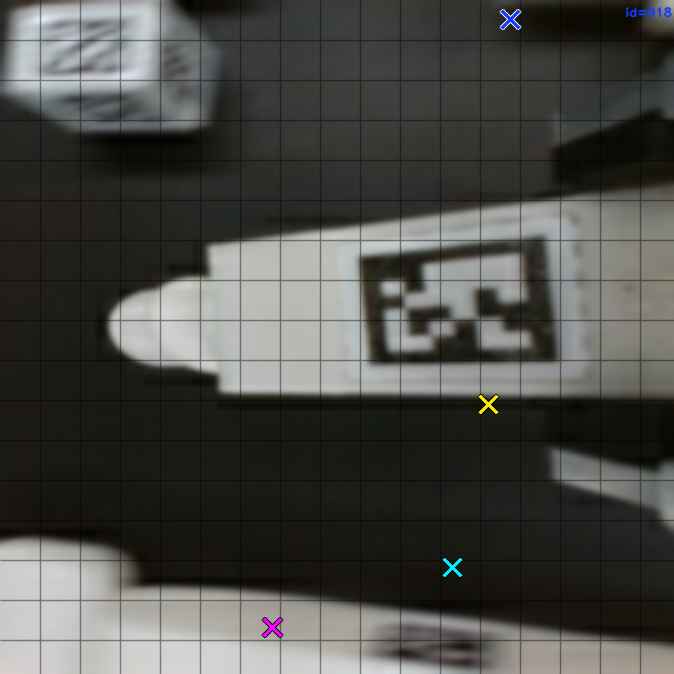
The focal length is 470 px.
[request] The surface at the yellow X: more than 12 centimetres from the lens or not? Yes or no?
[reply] yes
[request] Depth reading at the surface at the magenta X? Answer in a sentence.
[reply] The depth is 15.6 centimetres.
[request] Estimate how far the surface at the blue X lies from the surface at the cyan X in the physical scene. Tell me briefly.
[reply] Close to 20.2 centimetres.
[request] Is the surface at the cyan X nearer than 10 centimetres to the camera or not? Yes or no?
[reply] no
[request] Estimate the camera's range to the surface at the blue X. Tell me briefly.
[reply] Approximately 18.0 centimetres.
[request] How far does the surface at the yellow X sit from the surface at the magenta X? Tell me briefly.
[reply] Around 8.4 centimetres, point to point.
